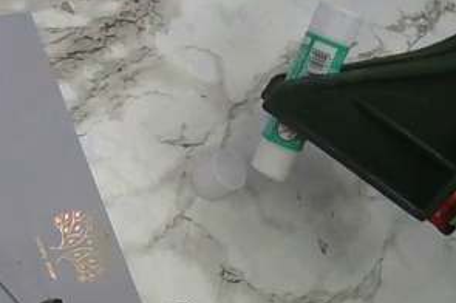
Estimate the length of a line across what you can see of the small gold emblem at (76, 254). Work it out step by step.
Actual size ≈ 3.1 cm
Opposite edges: (60, 214), (88, 281)
Size in the image = √((88 - 60)² + (281 - 214)²) = 73 px
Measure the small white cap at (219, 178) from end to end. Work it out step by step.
Actual size ≈ 2.6 cm
Opposite edges: (219, 149), (219, 197)
Size in the image = 197 - 149 = 48 px
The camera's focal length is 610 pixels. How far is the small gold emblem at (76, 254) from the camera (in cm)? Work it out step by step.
Distance from the camera = focal length × actual size / size in the image = 610 × 3.1 / 73 = 25.9 cm
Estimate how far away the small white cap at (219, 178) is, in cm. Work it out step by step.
Distance from the camera = focal length × actual size / size in the image = 610 × 2.6 / 48 = 33.0 cm
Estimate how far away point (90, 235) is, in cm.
26.4
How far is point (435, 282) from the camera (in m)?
0.375
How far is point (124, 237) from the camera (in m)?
0.274
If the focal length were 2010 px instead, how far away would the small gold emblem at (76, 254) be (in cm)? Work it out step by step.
Distance from the camera = focal length × actual size / size in the image = 2010 × 3.1 / 73 = 85.4 cm
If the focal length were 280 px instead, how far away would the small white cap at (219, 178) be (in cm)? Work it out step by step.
Distance from the camera = focal length × actual size / size in the image = 280 × 2.6 / 48 = 15.2 cm
